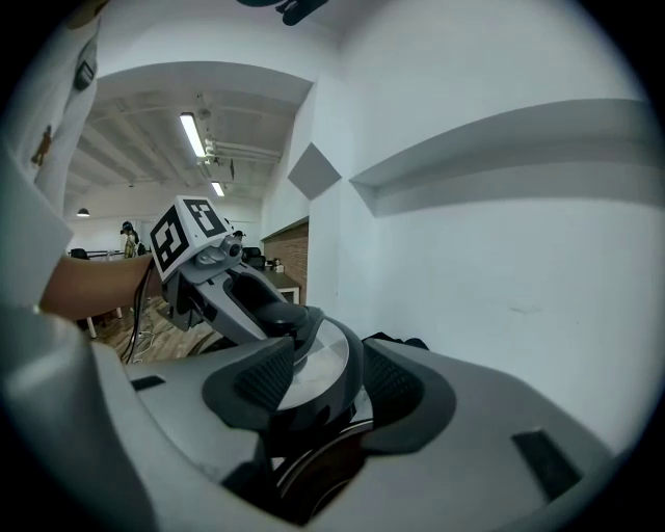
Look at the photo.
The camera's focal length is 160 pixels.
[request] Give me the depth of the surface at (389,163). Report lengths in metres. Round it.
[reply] 0.47 m
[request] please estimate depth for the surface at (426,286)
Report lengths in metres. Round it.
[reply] 0.50 m
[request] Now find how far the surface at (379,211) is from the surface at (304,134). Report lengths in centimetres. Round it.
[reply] 52 cm
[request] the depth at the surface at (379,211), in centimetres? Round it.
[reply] 69 cm
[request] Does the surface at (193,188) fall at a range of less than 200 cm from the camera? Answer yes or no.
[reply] no
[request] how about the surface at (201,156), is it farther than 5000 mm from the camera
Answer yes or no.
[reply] no
